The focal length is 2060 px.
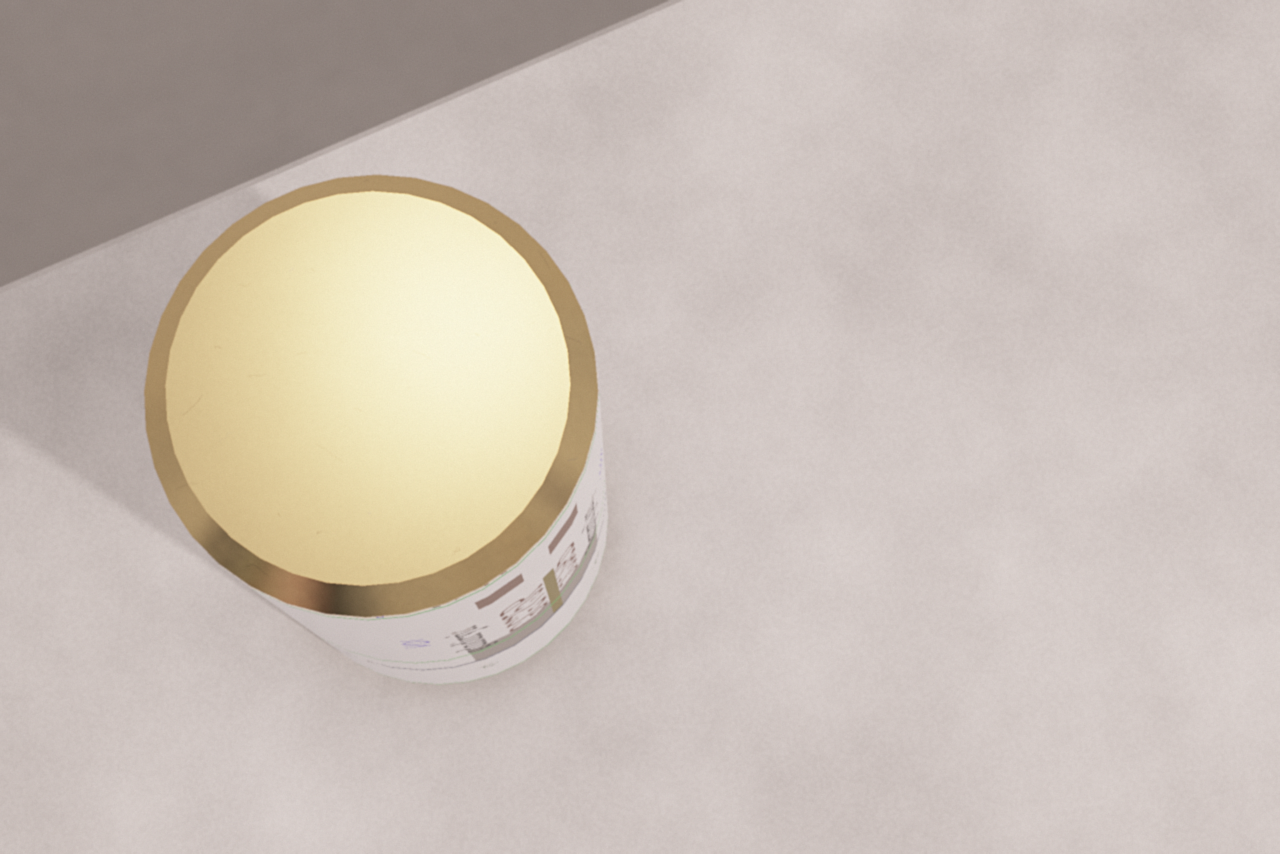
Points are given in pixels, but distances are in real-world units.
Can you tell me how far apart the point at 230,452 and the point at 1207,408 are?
0.707 feet

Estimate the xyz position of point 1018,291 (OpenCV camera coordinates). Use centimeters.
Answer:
(7.8, -2.8, 42.6)

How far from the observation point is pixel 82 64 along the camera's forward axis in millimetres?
748

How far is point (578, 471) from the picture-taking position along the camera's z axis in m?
0.297

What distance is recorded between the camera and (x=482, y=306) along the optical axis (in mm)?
298

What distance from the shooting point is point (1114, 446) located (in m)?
0.419

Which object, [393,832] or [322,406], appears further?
[393,832]

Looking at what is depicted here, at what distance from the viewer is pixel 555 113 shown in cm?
43.3

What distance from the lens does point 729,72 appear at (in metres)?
0.435

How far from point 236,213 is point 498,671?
111mm

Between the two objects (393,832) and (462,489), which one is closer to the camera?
(462,489)

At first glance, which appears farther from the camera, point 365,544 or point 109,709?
point 109,709

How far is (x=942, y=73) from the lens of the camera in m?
0.436

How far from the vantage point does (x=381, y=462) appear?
294 mm

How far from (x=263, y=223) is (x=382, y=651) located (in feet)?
0.263

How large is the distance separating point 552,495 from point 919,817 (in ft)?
0.473

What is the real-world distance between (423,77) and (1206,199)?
521 millimetres

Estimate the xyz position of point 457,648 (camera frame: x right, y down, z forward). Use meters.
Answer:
(-0.031, 0.037, 0.348)

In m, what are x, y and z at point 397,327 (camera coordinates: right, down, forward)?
(-0.035, -0.014, 0.298)

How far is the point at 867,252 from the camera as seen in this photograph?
1.402 feet

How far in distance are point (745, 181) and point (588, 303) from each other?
42 mm
